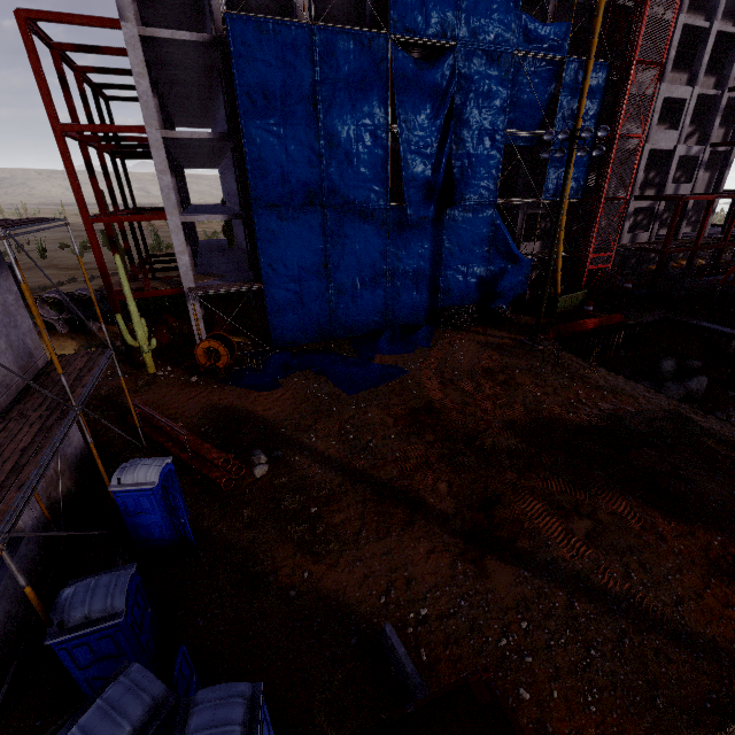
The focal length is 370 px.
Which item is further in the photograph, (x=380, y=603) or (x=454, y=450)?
(x=454, y=450)

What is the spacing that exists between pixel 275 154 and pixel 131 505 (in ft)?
57.0

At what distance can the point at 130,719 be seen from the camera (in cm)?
504

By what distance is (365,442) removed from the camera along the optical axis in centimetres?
1443

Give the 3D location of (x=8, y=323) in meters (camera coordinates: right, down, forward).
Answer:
(-9.61, -1.18, 9.84)

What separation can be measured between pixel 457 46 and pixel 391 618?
1042 inches

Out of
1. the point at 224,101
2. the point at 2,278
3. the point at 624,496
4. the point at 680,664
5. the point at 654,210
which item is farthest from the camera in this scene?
the point at 654,210

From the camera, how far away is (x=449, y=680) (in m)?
7.36

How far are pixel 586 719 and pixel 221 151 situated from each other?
3147cm

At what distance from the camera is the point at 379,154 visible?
20.8 m

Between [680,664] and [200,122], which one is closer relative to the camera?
[680,664]

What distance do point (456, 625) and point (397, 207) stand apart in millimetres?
21060

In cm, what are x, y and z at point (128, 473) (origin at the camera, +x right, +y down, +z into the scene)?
(-619, 275, 950)

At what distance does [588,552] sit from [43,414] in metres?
14.0

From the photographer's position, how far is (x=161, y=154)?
1861 centimetres

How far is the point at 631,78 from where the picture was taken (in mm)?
23688

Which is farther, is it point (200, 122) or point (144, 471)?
point (200, 122)

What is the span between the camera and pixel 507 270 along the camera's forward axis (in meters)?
27.2

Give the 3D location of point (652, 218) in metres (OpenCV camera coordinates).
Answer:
(26.16, -13.63, 33.69)

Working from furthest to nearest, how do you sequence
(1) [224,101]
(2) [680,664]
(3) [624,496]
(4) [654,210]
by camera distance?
(4) [654,210] > (1) [224,101] > (3) [624,496] > (2) [680,664]

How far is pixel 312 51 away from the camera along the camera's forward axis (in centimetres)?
1783

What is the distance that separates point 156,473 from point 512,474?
10998 millimetres

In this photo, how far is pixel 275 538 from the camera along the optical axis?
1040 centimetres
